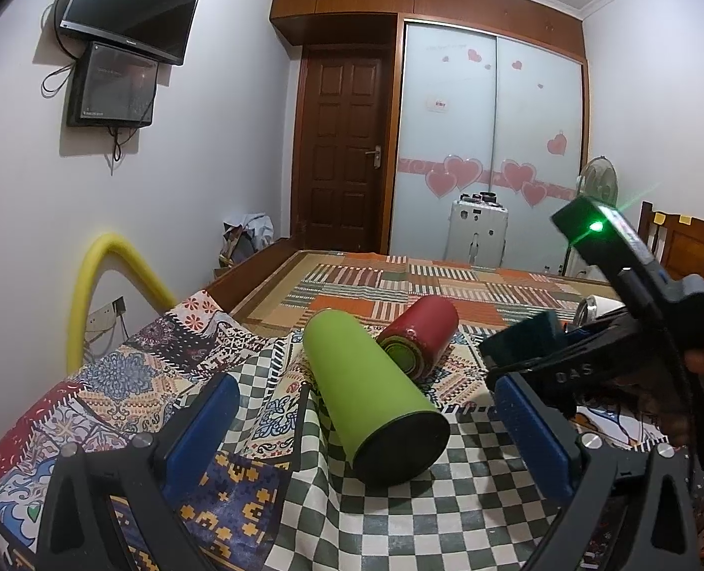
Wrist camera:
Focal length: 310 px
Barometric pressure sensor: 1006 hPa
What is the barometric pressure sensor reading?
1006 hPa.

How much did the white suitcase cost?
Can't tell from the photo.

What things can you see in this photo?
I can see a green cylinder, a red cylinder, patterned cloths, a yellow tube, a wall-mounted screen, a brown door, a wardrobe with heart designs, a white suitcase, a fan and gripper parts.

please estimate depth for the patterned cloth @ (132, 385)
Answer in metres.
~0.32 m

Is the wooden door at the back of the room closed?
Yes, the wooden door is closed.

If I'm looking through this camera, how far away is the red bottle @ (423, 340)? Answer in metres.
~0.26 m

